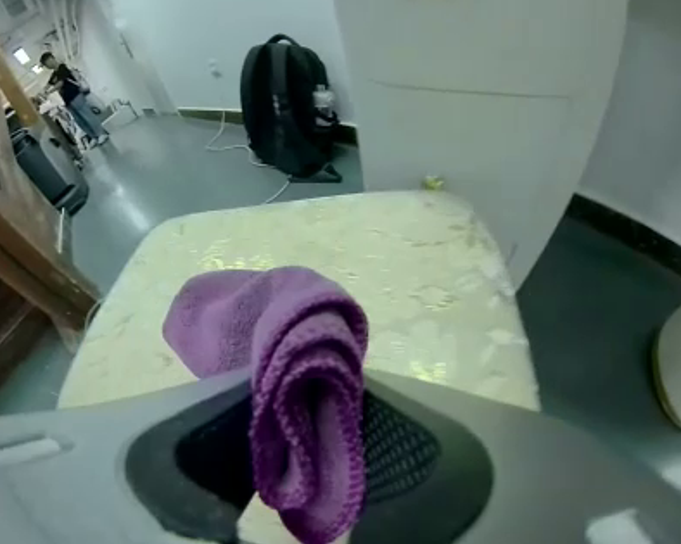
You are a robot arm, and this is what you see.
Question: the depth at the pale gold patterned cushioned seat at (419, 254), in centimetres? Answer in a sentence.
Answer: From the viewpoint of this photo, the pale gold patterned cushioned seat at (419, 254) is 16.9 centimetres away.

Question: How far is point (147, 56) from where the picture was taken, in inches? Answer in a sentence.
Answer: Point (147, 56) lies at roughly 61.5 inches from the camera.

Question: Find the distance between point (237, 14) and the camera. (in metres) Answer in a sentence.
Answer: From the viewpoint of this photo, point (237, 14) is 0.784 metres away.

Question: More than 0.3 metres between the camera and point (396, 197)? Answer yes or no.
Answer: no

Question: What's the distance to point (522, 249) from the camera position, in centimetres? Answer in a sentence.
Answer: The depth of point (522, 249) is 37.4 centimetres.

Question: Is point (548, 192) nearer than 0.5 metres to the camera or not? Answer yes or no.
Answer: yes

